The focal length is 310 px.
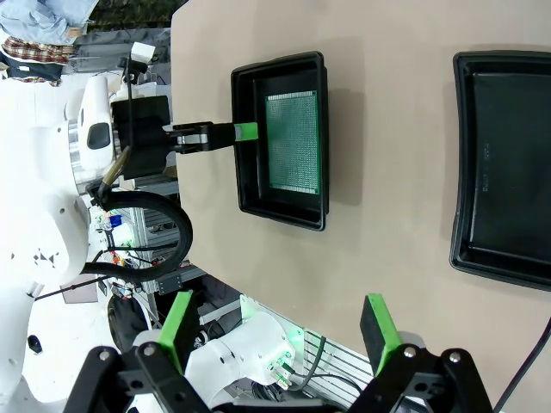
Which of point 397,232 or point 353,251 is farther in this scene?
point 353,251

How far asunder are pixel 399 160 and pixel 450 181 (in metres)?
0.06

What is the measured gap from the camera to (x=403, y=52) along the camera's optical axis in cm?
26.2

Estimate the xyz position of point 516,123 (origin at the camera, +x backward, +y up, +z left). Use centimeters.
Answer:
(-20.0, 7.9, -20.9)

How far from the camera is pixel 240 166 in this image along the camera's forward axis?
39.7 cm

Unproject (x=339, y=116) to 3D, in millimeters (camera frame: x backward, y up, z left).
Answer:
(-339, 113, -75)

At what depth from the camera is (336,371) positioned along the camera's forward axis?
633 millimetres

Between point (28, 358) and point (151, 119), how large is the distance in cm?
302.9

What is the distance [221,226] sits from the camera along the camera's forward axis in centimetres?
57.8

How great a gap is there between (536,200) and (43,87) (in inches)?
130.34

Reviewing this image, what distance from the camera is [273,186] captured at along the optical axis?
15.98 inches

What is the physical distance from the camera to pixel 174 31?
0.58 metres

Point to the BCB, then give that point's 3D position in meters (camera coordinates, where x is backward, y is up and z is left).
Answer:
[293,143], at (-0.359, 0.085, -0.021)

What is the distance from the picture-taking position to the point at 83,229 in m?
0.29

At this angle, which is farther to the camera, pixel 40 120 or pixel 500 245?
pixel 40 120

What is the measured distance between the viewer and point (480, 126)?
0.23 m

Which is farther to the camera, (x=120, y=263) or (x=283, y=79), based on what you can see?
(x=120, y=263)

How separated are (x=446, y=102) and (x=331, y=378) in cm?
63.1
